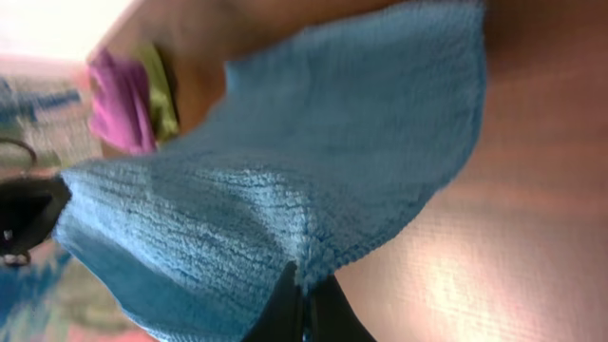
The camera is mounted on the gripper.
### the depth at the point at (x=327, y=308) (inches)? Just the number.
2.5

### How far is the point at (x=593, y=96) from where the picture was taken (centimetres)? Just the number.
16.4

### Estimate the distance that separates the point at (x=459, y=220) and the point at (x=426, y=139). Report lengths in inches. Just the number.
2.5

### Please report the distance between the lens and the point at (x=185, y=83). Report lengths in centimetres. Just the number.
48.1

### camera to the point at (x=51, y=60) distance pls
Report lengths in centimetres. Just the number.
92.5

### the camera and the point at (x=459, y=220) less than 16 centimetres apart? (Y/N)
N

